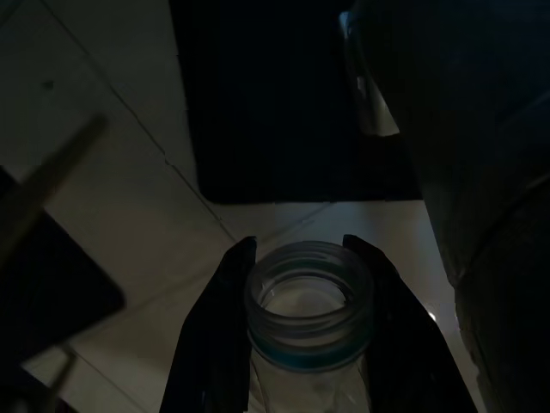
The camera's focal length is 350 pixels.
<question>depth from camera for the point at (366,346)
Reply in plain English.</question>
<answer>The image puts the point at (366,346) at a depth of 7.2 centimeters.</answer>
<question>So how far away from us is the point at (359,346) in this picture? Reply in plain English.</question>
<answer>As far as I can tell, the point at (359,346) is 7.1 centimeters from the camera.</answer>
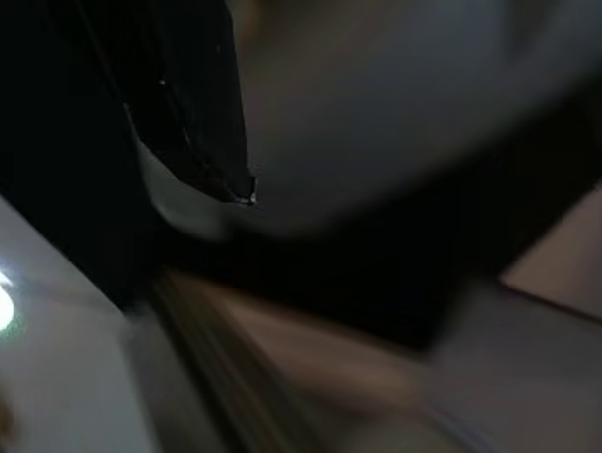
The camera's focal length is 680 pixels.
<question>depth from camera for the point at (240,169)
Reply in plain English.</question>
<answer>The image puts the point at (240,169) at a depth of 11.0 centimeters.</answer>
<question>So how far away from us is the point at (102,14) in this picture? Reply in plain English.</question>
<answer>As far as I can tell, the point at (102,14) is 7.6 centimeters from the camera.</answer>
